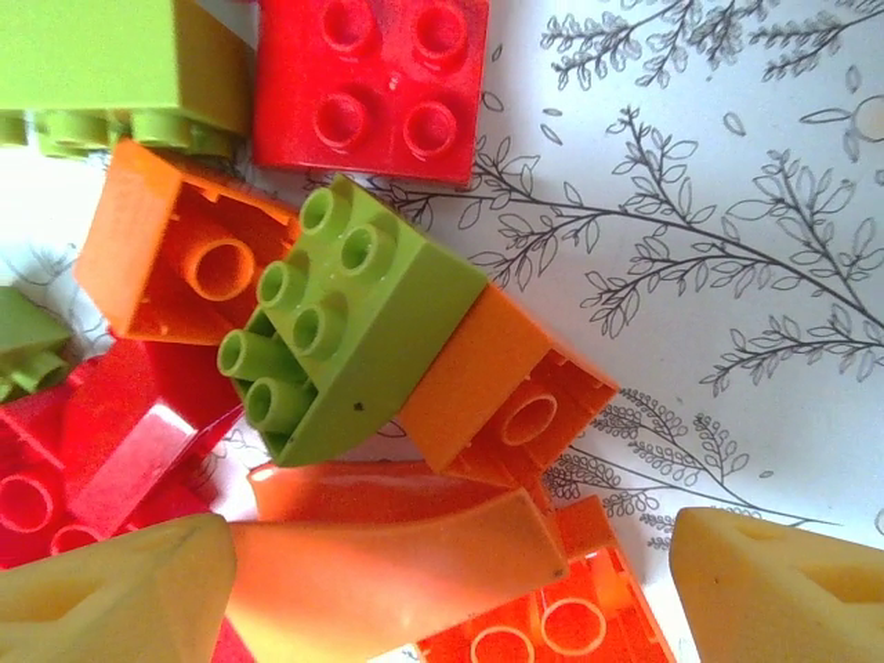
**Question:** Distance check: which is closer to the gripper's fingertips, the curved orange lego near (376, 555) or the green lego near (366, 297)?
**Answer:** the curved orange lego

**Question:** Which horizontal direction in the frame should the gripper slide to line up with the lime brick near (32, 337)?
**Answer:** left

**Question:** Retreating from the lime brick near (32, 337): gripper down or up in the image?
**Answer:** down

